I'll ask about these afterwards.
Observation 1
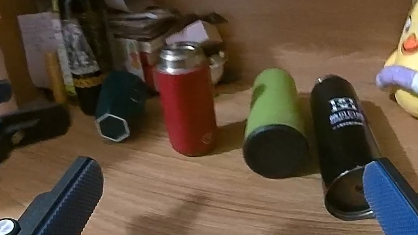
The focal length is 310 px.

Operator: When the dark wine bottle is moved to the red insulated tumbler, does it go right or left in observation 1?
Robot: right
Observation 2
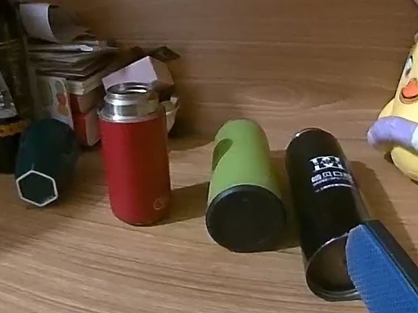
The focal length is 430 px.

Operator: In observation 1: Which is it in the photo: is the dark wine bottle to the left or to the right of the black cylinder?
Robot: left
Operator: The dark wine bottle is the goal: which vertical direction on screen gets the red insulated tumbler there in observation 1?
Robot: up
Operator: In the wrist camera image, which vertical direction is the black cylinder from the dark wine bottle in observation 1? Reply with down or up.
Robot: down
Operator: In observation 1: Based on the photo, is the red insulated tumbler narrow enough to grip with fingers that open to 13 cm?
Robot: yes
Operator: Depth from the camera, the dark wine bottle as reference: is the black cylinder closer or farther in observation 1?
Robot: closer
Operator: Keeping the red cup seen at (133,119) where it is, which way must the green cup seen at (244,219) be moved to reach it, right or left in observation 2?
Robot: left
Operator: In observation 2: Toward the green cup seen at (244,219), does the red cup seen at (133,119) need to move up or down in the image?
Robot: down
